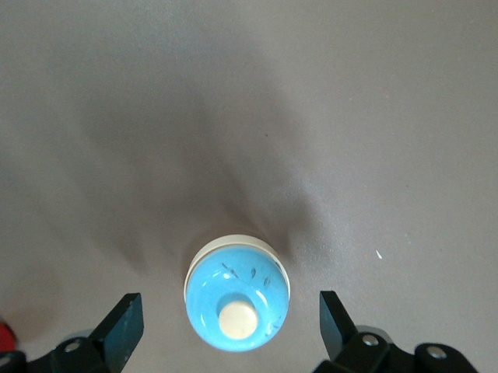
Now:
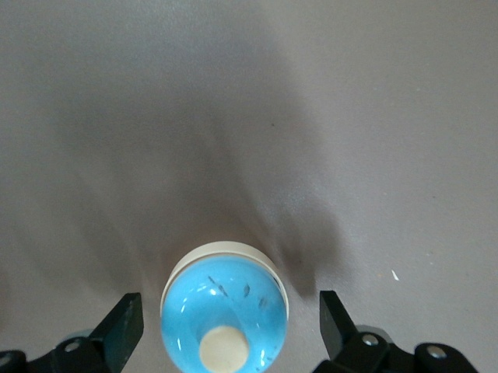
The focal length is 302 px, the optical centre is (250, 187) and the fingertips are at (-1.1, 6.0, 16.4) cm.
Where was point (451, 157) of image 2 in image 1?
[420, 151]
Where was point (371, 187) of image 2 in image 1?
[353, 181]
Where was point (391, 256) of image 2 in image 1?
[374, 239]
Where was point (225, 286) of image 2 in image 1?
[236, 270]
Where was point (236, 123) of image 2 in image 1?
[234, 134]
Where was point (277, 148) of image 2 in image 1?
[271, 154]
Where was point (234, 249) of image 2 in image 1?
[241, 240]
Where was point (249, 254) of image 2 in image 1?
[253, 244]
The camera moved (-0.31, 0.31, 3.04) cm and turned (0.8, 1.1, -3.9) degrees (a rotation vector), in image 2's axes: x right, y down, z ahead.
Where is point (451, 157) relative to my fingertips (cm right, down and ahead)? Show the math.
Match in image 1: (420, 151)
Lens distortion: small
Without the rotation = (420, 151) rotated by (-0.8, -1.1, 3.9) degrees = (414, 167)
Parallax in x = 414 - 451 = -37 px
Pixels from centre = 414 - 250 = 164 px
Depth = (focal length × move right - pixels from centre × move ahead) / parallax = (302 × (-0.31) - 164 × 3.04) / (-37) = (-93.62 - 498.56) / (-37) = -592.18 / (-37) = 16.0 cm
Right of the camera ≈ 10.8 cm
Down from the camera ≈ -1.6 cm
Offset = (right, down, depth) - fingertips = (10.8, -1.6, 16.0) - (-1.1, 6.0, 16.4) = (11.9, -7.6, -0.4) cm
If I closed now, would that point be between the fingertips? no
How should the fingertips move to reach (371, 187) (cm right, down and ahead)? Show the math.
Match in image 1: (353, 181)
Lens distortion: small
Without the rotation = (353, 181) rotated by (-0.8, -1.1, 3.9) degrees = (347, 192)
Parallax in x = 347 - 371 = -24 px
Pixels from centre = 347 - 250 = 97 px
Depth = (focal length × move right - pixels from centre × move ahead) / parallax = (302 × (-0.31) - 97 × 3.04) / (-24) = (-93.62 - 294.88) / (-24) = -388.5 / (-24) = 16.2 cm
Right of the camera = (x - centre x) × depth / focal length = (371 - 250) × 16.2 / 302 = 6.5 cm
Down from the camera = (y - centre y) × depth / focal length = (187 - 187) × 16.2 / 302 = 0.0 cm
Offset = (right, down, depth) - fingertips = (6.5, 0.0, 16.2) - (-1.1, 6.0, 16.4) = (7.6, -6.0, -0.2) cm
If I closed now, would that point be between the fingertips? no
